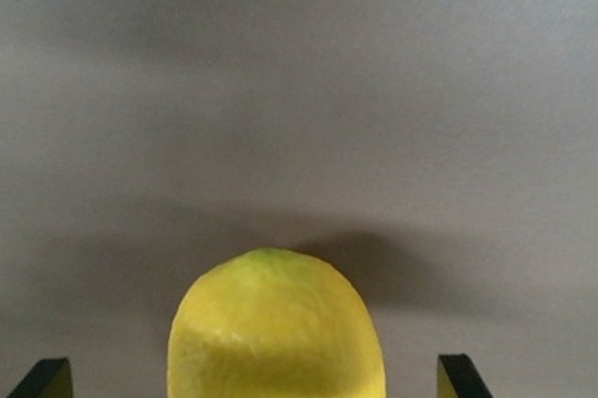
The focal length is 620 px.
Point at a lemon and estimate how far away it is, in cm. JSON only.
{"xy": [278, 376], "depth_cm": 14.8}
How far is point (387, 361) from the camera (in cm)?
19.8
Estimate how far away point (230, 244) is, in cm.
19.2
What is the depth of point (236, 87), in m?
0.178
